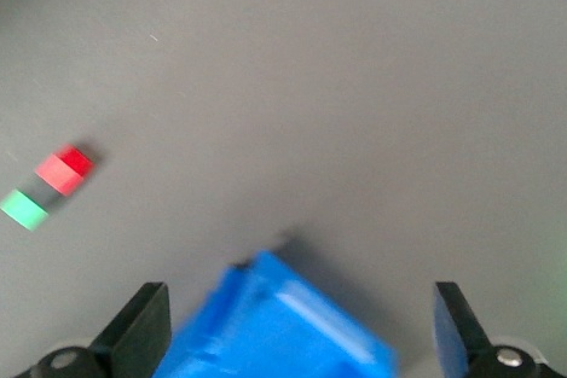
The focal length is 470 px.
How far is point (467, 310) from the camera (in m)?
0.129
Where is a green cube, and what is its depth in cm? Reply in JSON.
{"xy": [19, 207], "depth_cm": 57.3}
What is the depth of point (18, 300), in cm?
63.4
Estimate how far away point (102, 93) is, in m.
0.540
